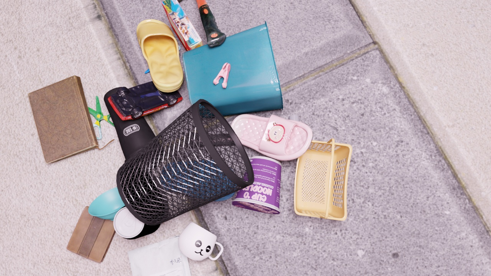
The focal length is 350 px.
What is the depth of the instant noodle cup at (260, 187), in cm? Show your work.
Edges: (256, 155), (256, 211)
Physical span across the view: about 14.1 cm
Span in the image = 211 - 155 = 56 px
Depth = focal length * physical span / span in the image = 350 * 14.1 / 56 = 88.1 cm
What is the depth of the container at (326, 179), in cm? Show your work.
Edges: (332, 138), (332, 219)
Physical span across the view: about 19.8 cm
Span in the image = 219 - 138 = 81 px
Depth = focal length * physical span / span in the image = 350 * 19.8 / 81 = 85.6 cm
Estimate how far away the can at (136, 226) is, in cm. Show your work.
Edges: (116, 212), (153, 232)
Physical span across the view: about 10.2 cm
Span in the image = sqrt((153 - 116)^2 + (232 - 212)^2) = 42 px
Depth = focal length * physical span / span in the image = 350 * 10.2 / 42 = 85.0 cm
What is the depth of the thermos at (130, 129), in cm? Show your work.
Edges: (116, 87), (140, 149)
Physical span across the view: about 17.4 cm
Span in the image = sqrt((140 - 116)^2 + (149 - 87)^2) = 66 px
Depth = focal length * physical span / span in the image = 350 * 17.4 / 66 = 92.3 cm
